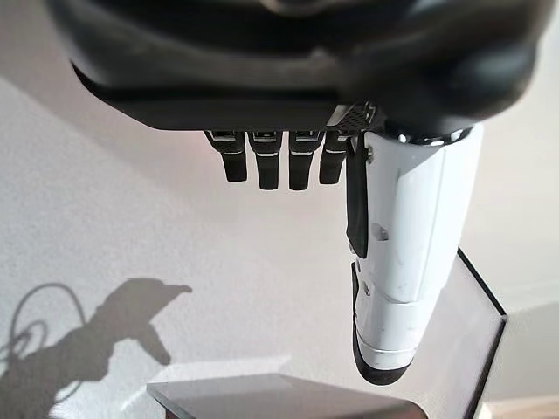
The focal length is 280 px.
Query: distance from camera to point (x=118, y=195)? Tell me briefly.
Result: Roughly 61.0 centimeters from the viewpoint.
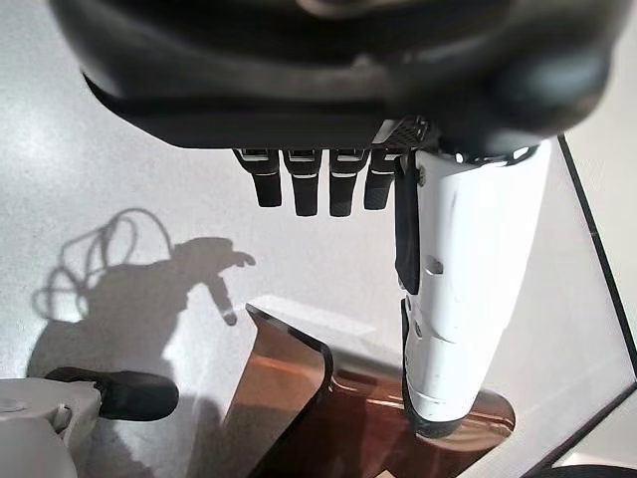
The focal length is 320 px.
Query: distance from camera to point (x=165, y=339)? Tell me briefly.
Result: Roughly 53.4 centimeters from the viewpoint.
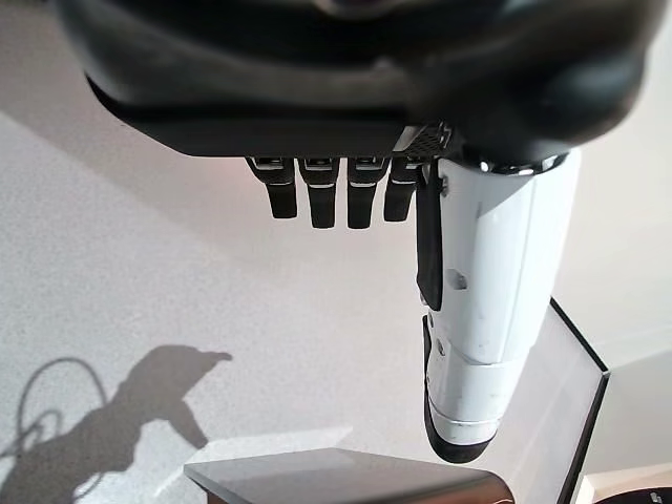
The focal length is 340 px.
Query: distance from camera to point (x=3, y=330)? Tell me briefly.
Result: Roughly 45.8 centimeters from the viewpoint.
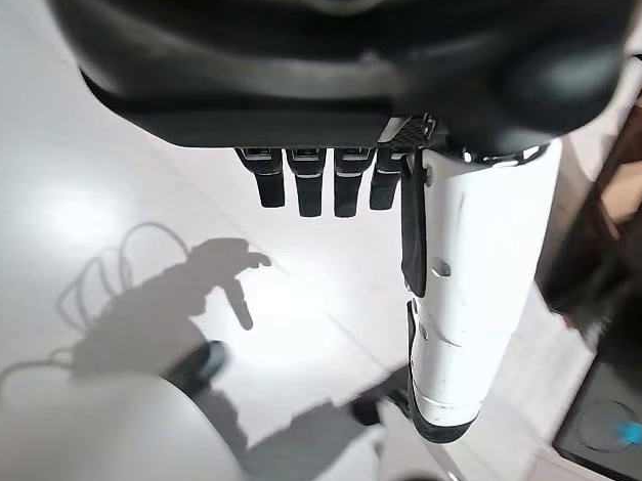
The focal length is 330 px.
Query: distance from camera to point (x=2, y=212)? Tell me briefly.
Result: Roughly 39.1 centimeters from the viewpoint.
